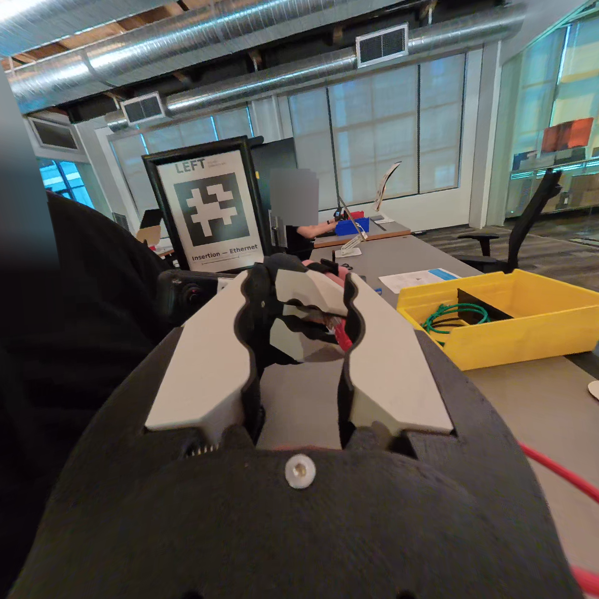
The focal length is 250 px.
- distance from camera to point (252, 119)?
[1] 25 ft [2] 15 ft
- [2]
- Is point (213, 64) or is point (379, 283) the farther one from the camera?
[1] point (213, 64) [2] point (379, 283)
- [1]
- what is distance of point (475, 184) to the camera
[1] 7 ft [2] 15 ft [3] 22 ft [4] 10 ft
- [2]
